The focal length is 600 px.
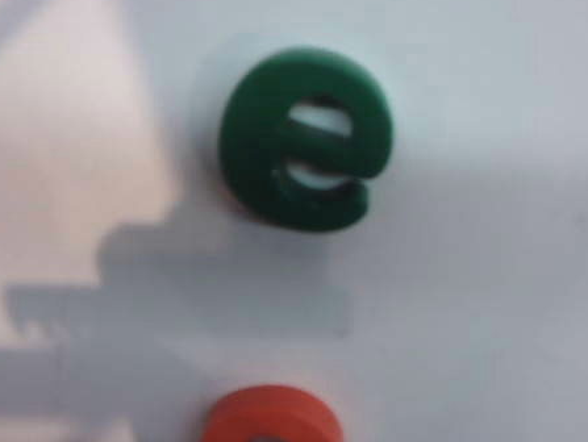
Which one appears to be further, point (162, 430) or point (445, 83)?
point (162, 430)

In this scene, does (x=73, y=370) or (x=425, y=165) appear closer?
(x=425, y=165)

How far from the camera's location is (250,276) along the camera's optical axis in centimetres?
9.1

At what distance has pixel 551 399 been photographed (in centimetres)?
9.6

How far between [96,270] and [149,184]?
1.7cm

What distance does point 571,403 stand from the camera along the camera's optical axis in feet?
0.32

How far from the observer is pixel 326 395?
99 mm

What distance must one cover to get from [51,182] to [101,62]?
0.02 meters

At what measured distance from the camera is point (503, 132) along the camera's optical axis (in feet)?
0.26

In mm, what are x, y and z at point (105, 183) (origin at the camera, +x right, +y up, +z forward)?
(-26, 5, 87)

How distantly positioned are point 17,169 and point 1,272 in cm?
1.8

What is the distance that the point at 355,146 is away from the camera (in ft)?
0.25

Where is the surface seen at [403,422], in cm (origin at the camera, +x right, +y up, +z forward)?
(1.9, -3.5, 10.1)

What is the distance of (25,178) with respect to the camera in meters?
0.09

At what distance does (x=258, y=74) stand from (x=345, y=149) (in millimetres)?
14

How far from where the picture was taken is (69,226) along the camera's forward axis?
9.0 cm

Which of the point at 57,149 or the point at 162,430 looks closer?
the point at 57,149

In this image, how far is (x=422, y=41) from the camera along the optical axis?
7.5 cm

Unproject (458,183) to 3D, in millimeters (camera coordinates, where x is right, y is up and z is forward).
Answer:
(23, 5, 82)
